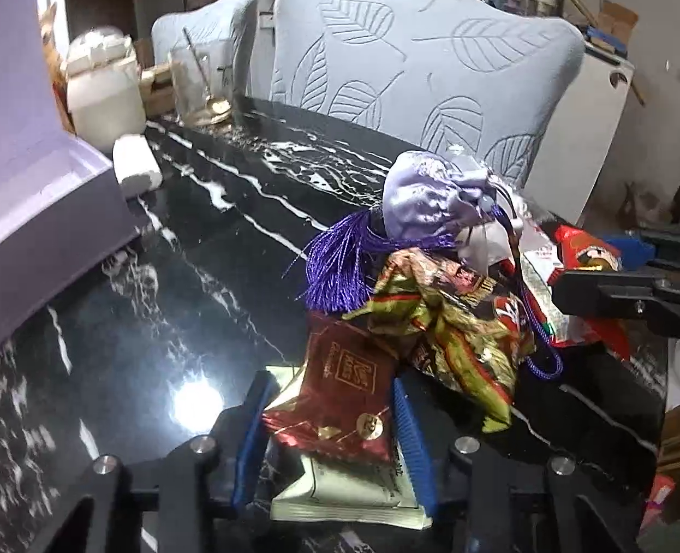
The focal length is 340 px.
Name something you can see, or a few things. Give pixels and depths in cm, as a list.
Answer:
- gold crinkled wrapper [446,323]: 11.9 cm
- pale green sachet [349,498]: 9.5 cm
- dark red snack packet [340,393]: 10.8 cm
- lilac drawstring pouch [427,197]: 16.0 cm
- black marble table [141,317]: 16.6 cm

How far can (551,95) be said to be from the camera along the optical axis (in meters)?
0.27

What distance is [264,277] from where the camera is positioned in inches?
7.59

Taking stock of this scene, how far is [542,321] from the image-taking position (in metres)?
0.17

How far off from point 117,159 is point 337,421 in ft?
1.08

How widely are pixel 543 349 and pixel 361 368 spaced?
119 mm

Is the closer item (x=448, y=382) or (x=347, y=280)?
(x=448, y=382)

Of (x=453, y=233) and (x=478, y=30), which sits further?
(x=478, y=30)

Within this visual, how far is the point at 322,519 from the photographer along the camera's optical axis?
99 mm

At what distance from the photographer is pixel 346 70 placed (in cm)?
41.3

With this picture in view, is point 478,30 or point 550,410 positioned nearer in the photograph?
point 550,410

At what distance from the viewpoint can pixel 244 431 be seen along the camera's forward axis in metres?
0.08

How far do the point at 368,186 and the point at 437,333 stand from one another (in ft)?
0.58

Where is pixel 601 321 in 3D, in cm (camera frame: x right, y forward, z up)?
(11.4, 11.2, -1.8)

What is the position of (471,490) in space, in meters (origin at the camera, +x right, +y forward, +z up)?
(0.029, 0.059, -0.046)

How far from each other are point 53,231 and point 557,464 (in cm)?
26.5

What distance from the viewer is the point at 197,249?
0.683 ft

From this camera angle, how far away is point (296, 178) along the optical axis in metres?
0.28
